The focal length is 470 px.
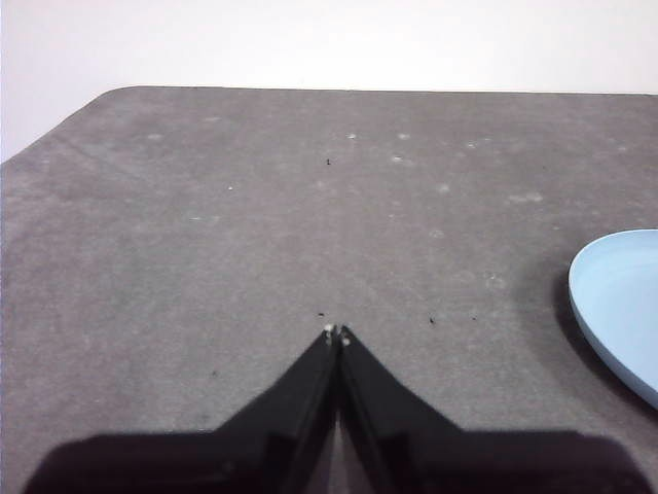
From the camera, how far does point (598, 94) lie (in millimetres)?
740

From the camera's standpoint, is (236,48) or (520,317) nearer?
(520,317)

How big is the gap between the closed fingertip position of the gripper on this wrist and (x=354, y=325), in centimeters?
17.2

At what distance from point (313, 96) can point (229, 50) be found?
0.143 metres

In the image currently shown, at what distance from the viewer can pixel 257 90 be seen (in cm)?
73.0

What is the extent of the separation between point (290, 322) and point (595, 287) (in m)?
0.214

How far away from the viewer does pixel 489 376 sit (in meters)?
0.271

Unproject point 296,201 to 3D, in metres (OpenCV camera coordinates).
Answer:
(-0.038, -0.044, 0.440)

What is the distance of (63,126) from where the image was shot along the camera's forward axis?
588mm

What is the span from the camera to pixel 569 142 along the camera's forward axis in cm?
57.2

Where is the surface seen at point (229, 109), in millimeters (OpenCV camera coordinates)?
(-149, -193, 653)

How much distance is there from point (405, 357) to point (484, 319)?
0.067 meters

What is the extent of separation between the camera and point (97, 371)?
26.8 centimetres

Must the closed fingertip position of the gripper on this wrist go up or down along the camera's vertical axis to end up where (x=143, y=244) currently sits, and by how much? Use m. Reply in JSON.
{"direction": "up", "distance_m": 0.030}

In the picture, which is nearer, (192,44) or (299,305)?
(299,305)

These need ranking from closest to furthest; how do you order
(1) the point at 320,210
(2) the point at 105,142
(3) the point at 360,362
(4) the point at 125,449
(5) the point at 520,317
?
1. (4) the point at 125,449
2. (3) the point at 360,362
3. (5) the point at 520,317
4. (1) the point at 320,210
5. (2) the point at 105,142

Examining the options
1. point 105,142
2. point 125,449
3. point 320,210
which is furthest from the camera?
point 105,142

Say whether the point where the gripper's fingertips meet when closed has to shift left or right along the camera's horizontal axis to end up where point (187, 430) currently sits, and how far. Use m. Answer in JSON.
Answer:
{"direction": "left", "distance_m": 0.076}

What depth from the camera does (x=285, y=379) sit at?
0.322 ft

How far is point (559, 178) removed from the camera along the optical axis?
489mm

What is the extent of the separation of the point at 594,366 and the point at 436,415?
0.240m

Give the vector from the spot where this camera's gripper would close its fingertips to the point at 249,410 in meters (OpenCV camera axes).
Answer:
(-0.016, 0.003, -0.047)

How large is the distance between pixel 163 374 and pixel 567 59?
0.732 m

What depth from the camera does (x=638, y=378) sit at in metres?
0.238

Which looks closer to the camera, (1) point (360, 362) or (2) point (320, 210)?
(1) point (360, 362)

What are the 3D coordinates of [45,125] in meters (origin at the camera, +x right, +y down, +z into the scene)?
(-0.476, -0.201, 0.767)

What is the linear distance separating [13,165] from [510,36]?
67.2 centimetres
